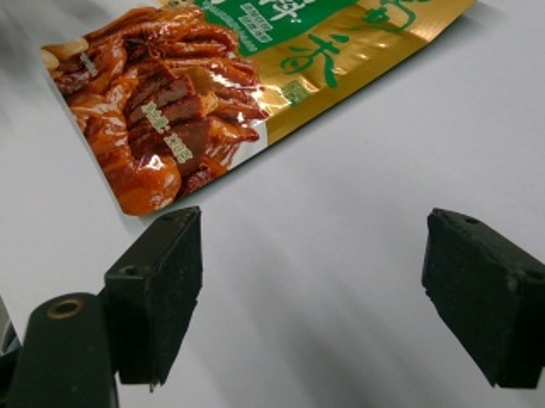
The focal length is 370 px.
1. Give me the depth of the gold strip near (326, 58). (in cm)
20.3 cm
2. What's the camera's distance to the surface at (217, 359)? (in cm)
13.4 cm
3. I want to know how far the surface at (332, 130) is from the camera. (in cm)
18.4 cm
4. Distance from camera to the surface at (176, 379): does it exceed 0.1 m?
Yes
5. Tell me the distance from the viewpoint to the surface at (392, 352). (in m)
0.127 m
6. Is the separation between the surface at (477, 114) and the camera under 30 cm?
Yes
